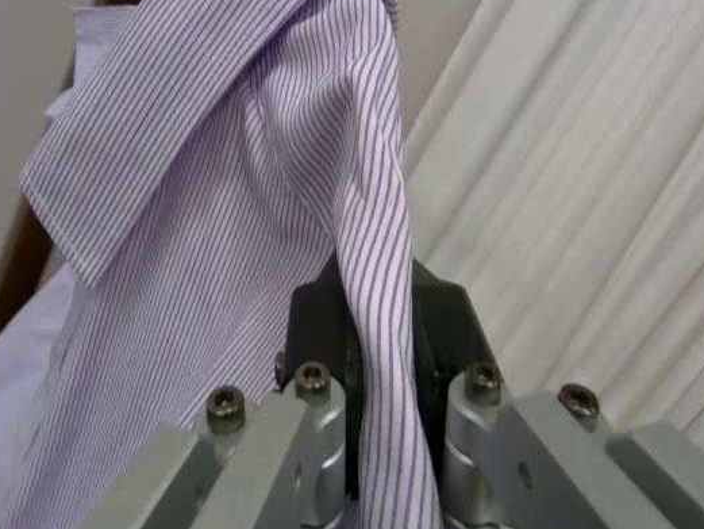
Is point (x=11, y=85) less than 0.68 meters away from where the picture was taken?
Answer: Yes
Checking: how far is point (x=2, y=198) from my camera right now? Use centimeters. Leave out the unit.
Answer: 49.9
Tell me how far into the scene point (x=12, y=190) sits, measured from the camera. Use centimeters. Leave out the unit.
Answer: 50.3
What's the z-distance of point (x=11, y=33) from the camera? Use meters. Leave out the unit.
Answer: 0.462
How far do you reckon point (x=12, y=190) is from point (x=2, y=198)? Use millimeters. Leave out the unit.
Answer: 14
